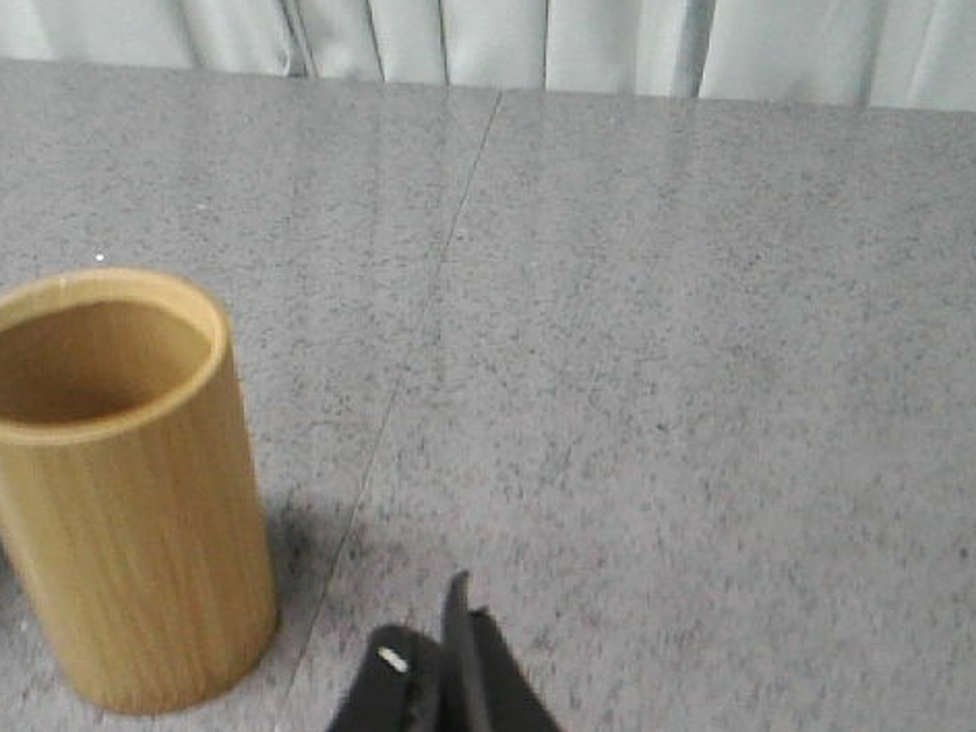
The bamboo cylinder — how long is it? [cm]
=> Around 14.7 centimeters, longest side.
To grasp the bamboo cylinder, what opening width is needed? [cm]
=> Just about 7.6 centimeters.
